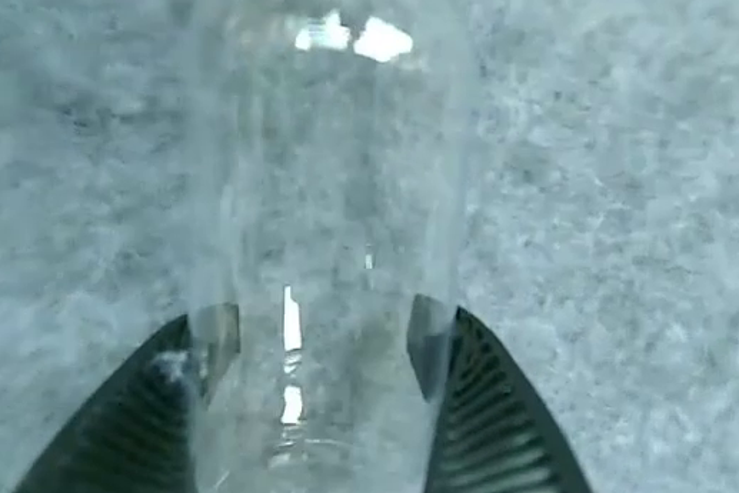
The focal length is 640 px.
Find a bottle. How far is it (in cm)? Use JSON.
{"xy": [332, 82], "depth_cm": 11.0}
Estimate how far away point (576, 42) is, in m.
0.113
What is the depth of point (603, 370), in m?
0.132
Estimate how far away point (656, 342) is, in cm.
13.1
